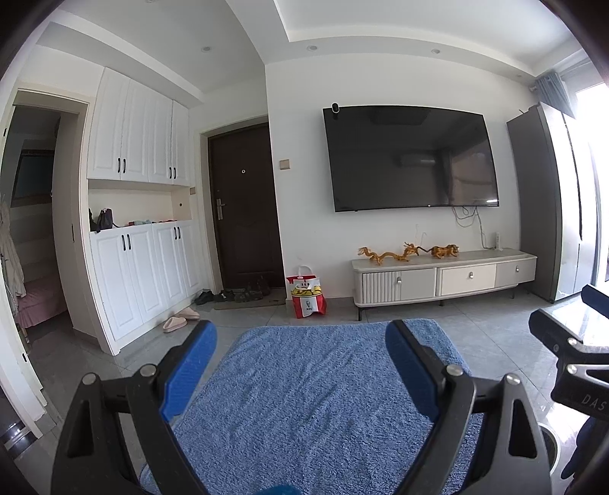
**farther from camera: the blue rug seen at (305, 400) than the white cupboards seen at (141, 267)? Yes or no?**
No

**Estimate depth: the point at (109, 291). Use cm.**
131 cm

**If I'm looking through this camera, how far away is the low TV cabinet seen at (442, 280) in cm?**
153 cm

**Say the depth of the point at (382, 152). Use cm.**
165 cm

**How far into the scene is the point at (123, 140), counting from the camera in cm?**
139 cm

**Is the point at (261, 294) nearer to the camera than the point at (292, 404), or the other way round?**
The point at (292, 404)

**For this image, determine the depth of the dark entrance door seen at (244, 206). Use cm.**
263 cm

